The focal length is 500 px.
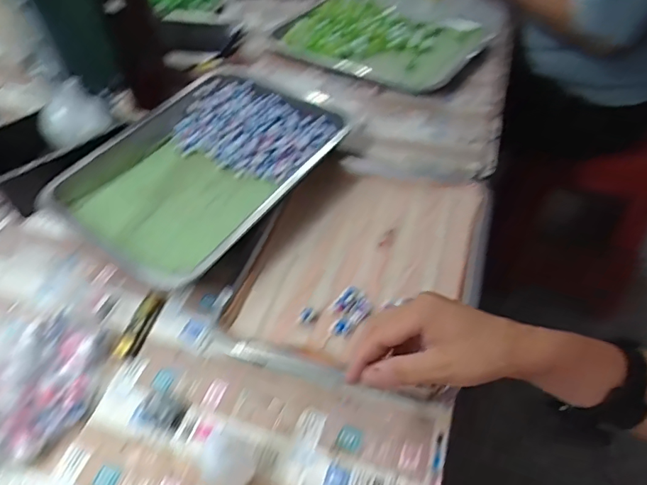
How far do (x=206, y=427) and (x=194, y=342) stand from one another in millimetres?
90

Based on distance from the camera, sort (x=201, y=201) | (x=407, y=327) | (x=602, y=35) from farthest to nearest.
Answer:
(x=602, y=35) → (x=201, y=201) → (x=407, y=327)

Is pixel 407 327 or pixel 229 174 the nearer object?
pixel 407 327

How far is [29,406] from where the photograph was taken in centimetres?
45.4

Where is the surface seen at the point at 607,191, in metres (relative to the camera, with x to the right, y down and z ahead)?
(0.614, -0.111, 1.079)

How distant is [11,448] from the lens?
0.432m

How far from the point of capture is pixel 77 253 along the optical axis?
0.581 meters

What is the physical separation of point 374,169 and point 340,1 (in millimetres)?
363

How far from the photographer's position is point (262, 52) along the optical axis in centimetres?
79.6

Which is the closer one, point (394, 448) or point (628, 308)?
point (394, 448)

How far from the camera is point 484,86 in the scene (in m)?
0.725

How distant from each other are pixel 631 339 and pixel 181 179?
1.213 meters

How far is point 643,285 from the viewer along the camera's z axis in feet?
4.484

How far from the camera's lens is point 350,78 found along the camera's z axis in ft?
2.449

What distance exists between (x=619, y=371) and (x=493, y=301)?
1.107 m

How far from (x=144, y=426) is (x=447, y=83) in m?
0.610

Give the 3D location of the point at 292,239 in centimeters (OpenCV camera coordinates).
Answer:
(-3.7, -0.4, 59.6)

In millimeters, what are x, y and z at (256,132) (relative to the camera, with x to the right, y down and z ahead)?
(-90, -148, 668)

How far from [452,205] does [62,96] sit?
19.52 inches

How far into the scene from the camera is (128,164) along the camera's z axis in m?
0.671

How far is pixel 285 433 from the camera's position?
453mm

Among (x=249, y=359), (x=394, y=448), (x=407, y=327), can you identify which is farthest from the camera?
(x=249, y=359)
